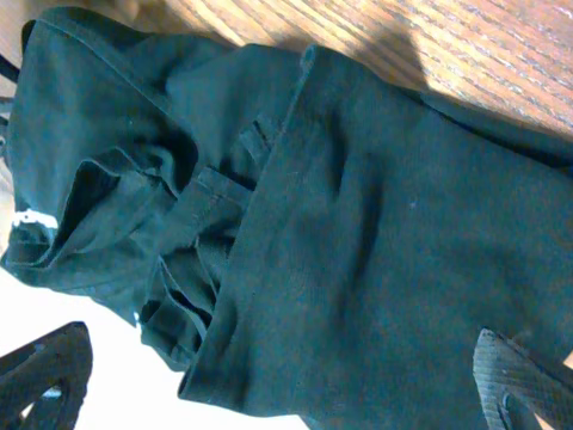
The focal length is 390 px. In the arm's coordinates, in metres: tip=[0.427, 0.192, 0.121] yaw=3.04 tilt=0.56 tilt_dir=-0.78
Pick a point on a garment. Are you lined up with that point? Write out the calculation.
Garment: pixel (356, 172)
Spot straight below the gripper: (387, 260)
Error right in the image ≈ -0.016 m
Error up in the image ≈ 0.047 m
Image right, in the arm's axes = (cos(yaw), sin(yaw)) = (cos(3.04), sin(3.04)) = (-0.995, 0.101)
Image up, in the arm's axes = (-sin(yaw), cos(yaw)) = (-0.101, -0.995)
Move = error right × image right + error up × image up = -0.016 × (-0.995, 0.101) + 0.047 × (-0.101, -0.995) = (0.011, -0.048) m
New position = tip + move = (0.427, 0.192) + (0.011, -0.048) = (0.438, 0.144) m
Length of the move = √(0.011² + (-0.048)²) = 0.049 m
Lined up (within 0.02 m)? 0.049 ≥ 0.02, so no
